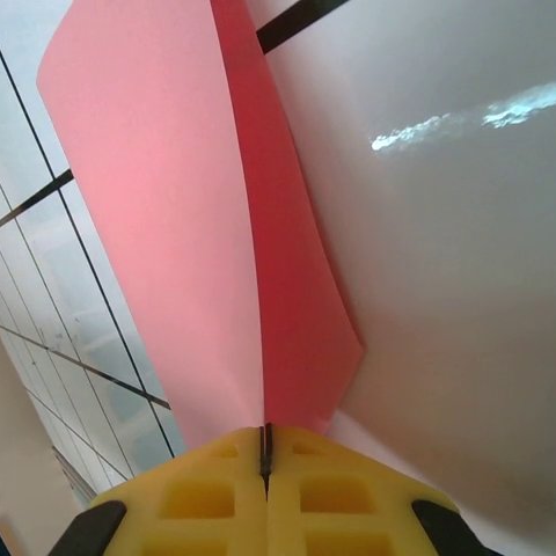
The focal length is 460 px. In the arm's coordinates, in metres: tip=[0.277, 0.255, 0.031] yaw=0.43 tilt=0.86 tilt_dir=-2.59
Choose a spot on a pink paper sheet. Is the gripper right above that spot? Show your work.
Pink paper sheet: at (194, 191)
Going straight down, the gripper lands at: (310, 418)
Offset right in the image ≈ -0.037 m
Offset up in the image ≈ 0.041 m
Image right, in the arm's axes = (cos(yaw), sin(yaw)) = (cos(0.43), sin(0.43)) = (0.909, 0.417)
Image up, in the arm's axes = (-sin(yaw), cos(yaw)) = (-0.417, 0.909)
Move = offset right × image right + offset up × image up = -0.037 × (0.909, 0.417) + 0.041 × (-0.417, 0.909) = (-0.051, 0.022) m
New position = tip + move = (0.277, 0.255) + (-0.051, 0.022) = (0.226, 0.277) m
Length of the move = √((-0.051)² + 0.022²) = 0.056 m
Lined up (within 0.02 m)? 0.056 ≥ 0.02, so no
